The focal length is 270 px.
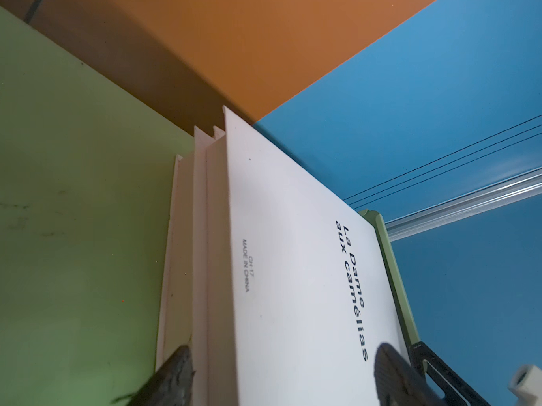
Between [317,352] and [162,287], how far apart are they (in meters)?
0.10

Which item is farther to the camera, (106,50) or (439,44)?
(439,44)

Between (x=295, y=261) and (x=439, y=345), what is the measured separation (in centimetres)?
70.0

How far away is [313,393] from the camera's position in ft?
0.42

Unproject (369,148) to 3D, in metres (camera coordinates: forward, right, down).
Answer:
(0.426, 0.162, -0.082)

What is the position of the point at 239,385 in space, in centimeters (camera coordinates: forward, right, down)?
(9.8, -1.1, 6.4)

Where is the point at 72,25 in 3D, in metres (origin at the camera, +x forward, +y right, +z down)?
(0.221, -0.155, -0.130)

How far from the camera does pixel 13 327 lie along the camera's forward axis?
0.348 feet

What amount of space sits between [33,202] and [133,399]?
102mm

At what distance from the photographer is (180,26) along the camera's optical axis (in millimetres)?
230

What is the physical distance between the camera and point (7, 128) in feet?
0.42

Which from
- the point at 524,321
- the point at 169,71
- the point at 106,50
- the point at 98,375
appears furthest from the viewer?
the point at 524,321

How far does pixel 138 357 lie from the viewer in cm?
13.6

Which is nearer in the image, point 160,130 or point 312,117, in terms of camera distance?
point 160,130

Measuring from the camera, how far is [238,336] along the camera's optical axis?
0.11 meters

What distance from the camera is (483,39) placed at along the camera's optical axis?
276 millimetres

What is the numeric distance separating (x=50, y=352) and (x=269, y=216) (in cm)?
10.9

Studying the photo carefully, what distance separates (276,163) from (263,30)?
0.434ft

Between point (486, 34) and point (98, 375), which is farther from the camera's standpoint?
point (486, 34)

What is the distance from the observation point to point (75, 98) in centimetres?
15.8

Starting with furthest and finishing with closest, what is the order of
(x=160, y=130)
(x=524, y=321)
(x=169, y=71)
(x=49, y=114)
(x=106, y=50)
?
1. (x=524, y=321)
2. (x=169, y=71)
3. (x=106, y=50)
4. (x=160, y=130)
5. (x=49, y=114)

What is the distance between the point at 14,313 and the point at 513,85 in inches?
20.59

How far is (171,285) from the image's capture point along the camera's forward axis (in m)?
0.15
